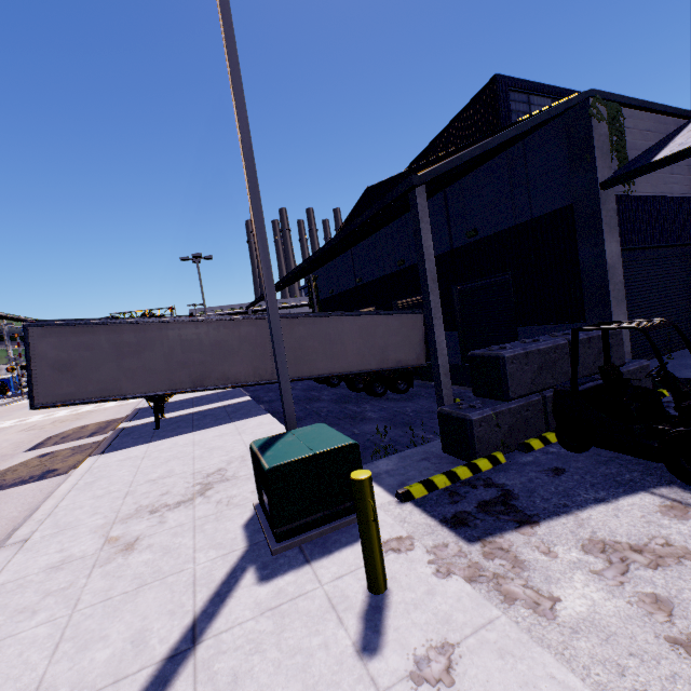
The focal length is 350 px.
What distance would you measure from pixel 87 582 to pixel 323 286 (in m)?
25.8

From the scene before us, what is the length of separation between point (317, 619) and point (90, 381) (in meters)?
11.8

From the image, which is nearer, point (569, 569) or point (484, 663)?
point (484, 663)

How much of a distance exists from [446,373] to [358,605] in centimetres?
489

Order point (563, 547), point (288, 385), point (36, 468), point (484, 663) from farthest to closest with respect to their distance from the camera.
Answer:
point (36, 468) → point (288, 385) → point (563, 547) → point (484, 663)

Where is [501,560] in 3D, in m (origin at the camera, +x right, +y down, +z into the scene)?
(1.73, 2.39, 3.84)

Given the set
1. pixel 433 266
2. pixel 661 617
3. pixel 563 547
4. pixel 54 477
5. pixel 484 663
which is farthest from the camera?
pixel 54 477

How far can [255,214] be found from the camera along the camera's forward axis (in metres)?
5.89

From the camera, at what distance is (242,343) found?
13.5 metres

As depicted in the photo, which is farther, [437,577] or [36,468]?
[36,468]

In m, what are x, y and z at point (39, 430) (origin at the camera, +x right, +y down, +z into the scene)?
(-15.60, 4.32, 17.61)

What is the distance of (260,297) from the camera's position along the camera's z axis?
22.4m

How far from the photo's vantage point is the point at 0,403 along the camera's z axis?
36281 millimetres

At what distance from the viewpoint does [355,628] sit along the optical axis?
10.1 ft

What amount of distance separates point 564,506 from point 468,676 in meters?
2.93

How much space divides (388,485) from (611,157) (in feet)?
35.3

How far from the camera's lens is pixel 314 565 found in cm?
400

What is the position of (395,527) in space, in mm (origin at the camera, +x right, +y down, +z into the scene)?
(653, 2367, 4496)

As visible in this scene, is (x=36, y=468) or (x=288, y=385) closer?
(x=288, y=385)

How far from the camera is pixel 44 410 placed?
25.8 metres

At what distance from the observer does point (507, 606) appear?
3.25m

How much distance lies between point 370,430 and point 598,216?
875 cm

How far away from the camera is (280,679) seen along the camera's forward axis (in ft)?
8.96
